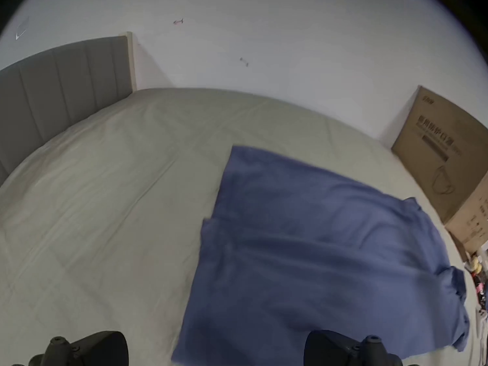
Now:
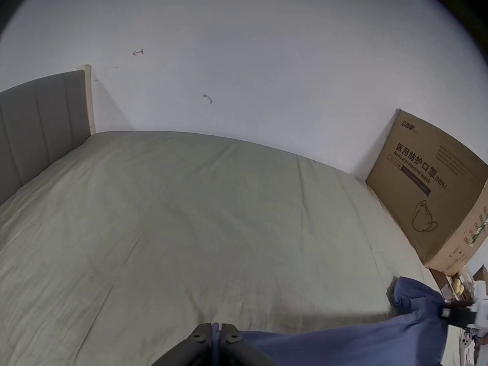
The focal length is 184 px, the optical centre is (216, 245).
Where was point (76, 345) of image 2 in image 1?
[135, 199]
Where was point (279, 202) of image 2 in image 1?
[309, 137]
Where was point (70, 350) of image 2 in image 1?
[129, 203]
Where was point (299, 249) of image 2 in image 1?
[327, 165]
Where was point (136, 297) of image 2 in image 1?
[196, 169]
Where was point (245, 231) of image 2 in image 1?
[282, 146]
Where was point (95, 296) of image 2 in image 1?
[159, 169]
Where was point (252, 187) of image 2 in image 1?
[286, 125]
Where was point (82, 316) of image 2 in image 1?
[145, 181]
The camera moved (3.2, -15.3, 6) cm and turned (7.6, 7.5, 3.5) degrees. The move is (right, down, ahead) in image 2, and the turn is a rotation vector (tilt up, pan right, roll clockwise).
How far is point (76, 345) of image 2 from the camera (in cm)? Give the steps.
Same point in image 1: (135, 199)
Lens distortion: too large to triangulate
Estimated depth ~ 16.7 cm
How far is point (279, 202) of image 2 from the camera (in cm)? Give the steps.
Same point in image 1: (309, 137)
Lens distortion: too large to triangulate
Estimated depth ~ 42.9 cm
